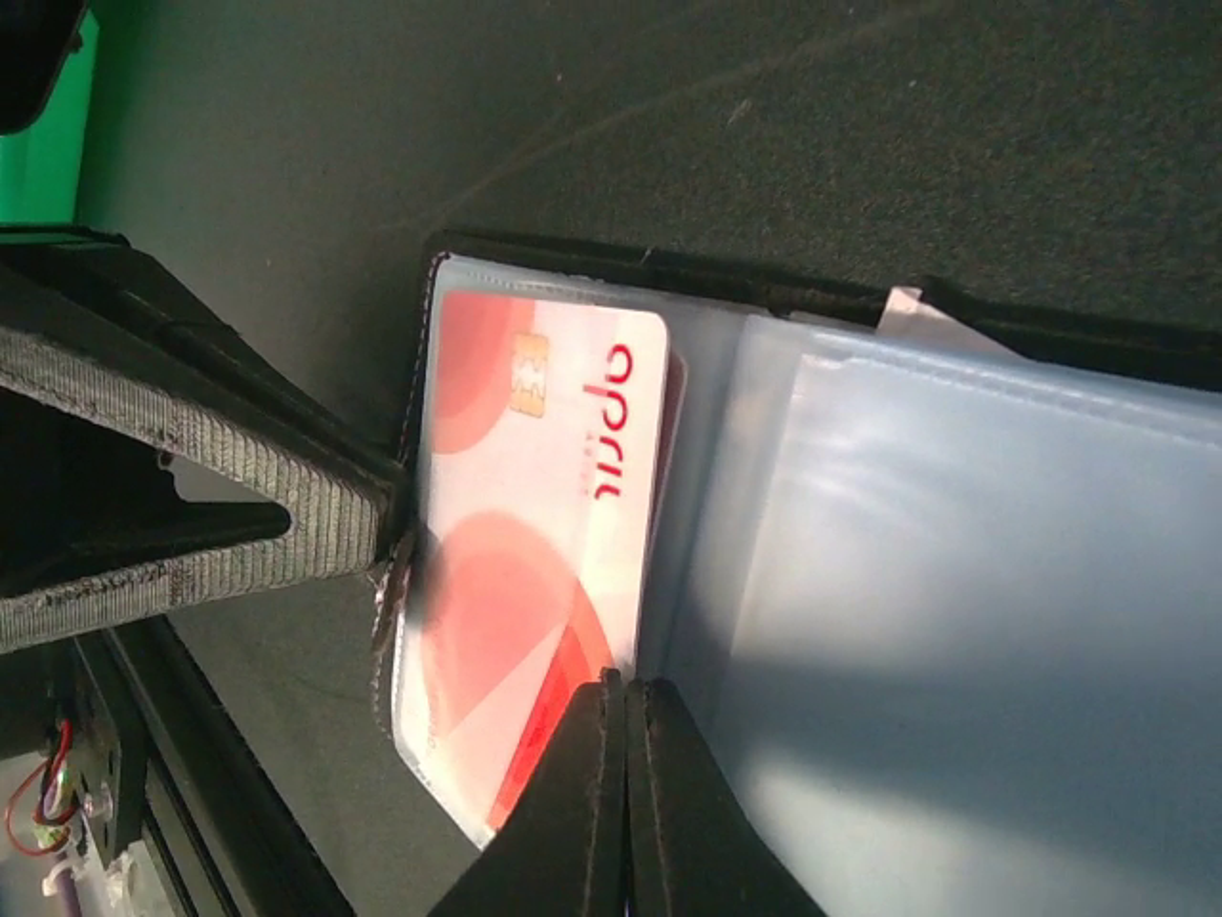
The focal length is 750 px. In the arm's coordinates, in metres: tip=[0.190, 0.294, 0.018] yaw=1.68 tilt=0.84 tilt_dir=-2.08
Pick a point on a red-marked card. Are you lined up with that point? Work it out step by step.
Red-marked card: at (541, 463)
Where the gripper would land if lowered straight down: (684, 697)
Gap right in the picture ≈ -0.017 m
Gap up in the picture ≈ 0.032 m
Picture right, in the arm's axes = (cos(yaw), sin(yaw)) = (cos(1.68), sin(1.68)) = (-0.109, 0.994)
Picture up, in the arm's axes = (-sin(yaw), cos(yaw)) = (-0.994, -0.109)
Move = gap right × picture right + gap up × picture up = -0.017 × (-0.109, 0.994) + 0.032 × (-0.994, -0.109) = (-0.030, -0.020) m
Target = tip + move = (0.190, 0.294) + (-0.030, -0.020) = (0.160, 0.274) m
Length of the move = √((-0.030)² + (-0.020)²) = 0.036 m
Lined up (within 0.02 m)? 0.036 ≥ 0.02, so no
